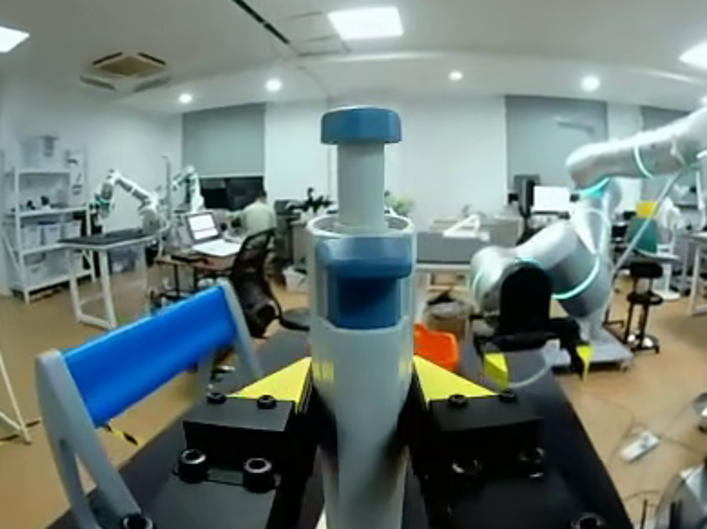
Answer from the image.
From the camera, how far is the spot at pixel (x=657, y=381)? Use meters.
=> 1.804 m.
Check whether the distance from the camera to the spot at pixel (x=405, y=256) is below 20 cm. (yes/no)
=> Yes.
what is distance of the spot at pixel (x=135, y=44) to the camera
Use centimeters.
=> 279.3 cm.
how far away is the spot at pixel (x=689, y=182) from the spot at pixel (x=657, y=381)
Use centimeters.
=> 430.7 cm.
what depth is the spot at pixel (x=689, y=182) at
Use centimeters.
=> 404.9 cm.
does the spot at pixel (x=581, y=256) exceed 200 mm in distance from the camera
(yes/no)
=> Yes.
